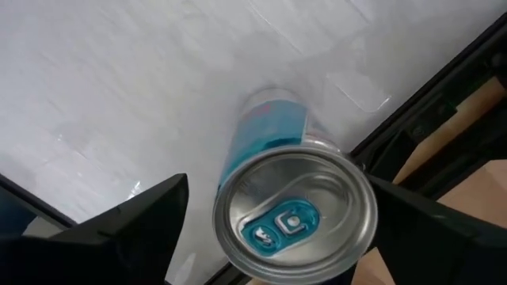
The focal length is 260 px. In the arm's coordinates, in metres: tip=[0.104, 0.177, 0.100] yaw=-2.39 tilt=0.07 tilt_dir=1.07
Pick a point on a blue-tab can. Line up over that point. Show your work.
Blue-tab can: at (295, 210)
Where the gripper would land: (275, 186)
Gap right in the picture ≈ 0.006 m
Gap up in the picture ≈ 0.004 m
Picture right, in the arm's axes = (cos(yaw), sin(yaw)) = (cos(-2.39), sin(-2.39)) = (-0.731, -0.683)
Picture up, in the arm's axes = (-sin(yaw), cos(yaw)) = (0.683, -0.731)
Move = gap right · picture right + gap up · picture up = 0.006 · (-0.731, -0.683) + 0.004 · (0.683, -0.731) = (-0.002, -0.007) m
New position = tip + move = (0.104, 0.177) + (-0.002, -0.007) = (0.102, 0.170) m
Length of the move = √((-0.002)² + (-0.007)²) = 0.007 m
Lined up to begin with (within 0.02 m)? 0.007 < 0.02, so yes
